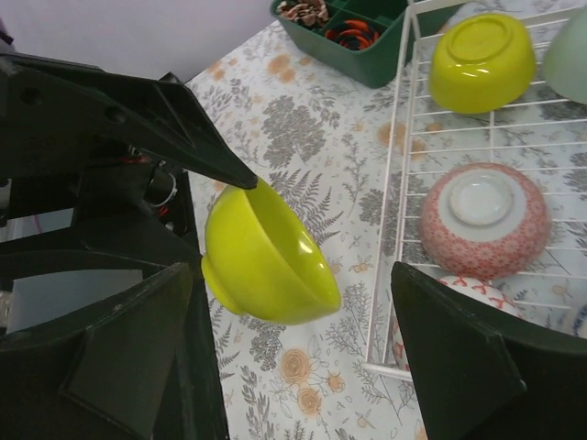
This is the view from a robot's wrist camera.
What's the spatial distance between the pink-patterned bowl located at [484, 218] and pixel [117, 158]?

28.5 centimeters

Give me the depth of pixel [116, 159].

22.6 centimeters

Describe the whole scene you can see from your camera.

A black gripper is holding a tilted yellow-green bowl above a table with a floral-patterned surface. Beside it is a white wire rack with several upside-down bowls, some plain and some patterned. A dark green bin with small items in it sits at the top of the view.

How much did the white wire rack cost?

I can't tell the rack's price from a photo.

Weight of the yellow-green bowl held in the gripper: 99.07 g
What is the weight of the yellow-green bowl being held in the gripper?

99.07 g

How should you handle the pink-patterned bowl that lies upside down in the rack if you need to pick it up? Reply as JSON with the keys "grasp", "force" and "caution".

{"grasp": "pinch the raised foot ring on its base or grip the rim", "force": "gentle but firm", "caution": "lift it straight up so it does not knock the rack wires or nearby bowls"}

